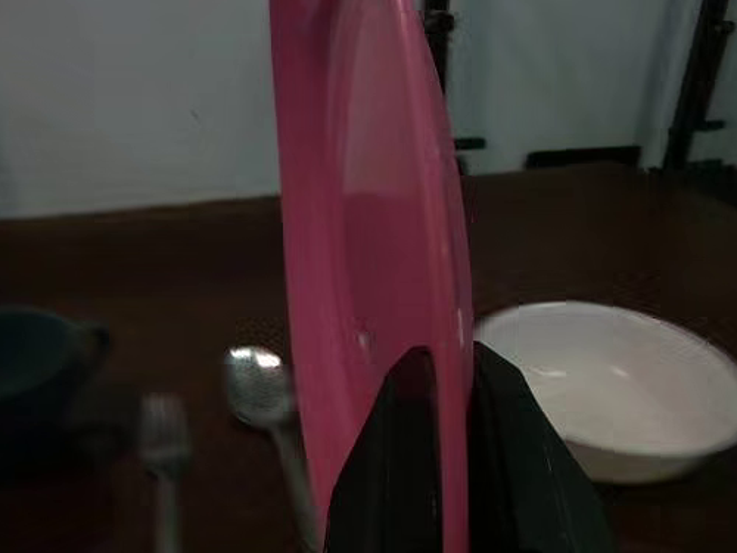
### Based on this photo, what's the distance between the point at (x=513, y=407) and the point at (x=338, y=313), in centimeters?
12.1 cm.

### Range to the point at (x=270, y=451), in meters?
0.338 m.

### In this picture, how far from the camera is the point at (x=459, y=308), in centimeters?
7.5 cm.

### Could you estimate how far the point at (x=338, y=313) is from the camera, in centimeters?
19.5 cm.

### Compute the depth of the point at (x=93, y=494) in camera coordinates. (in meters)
0.308 m.

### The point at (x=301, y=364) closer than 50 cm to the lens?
Yep.

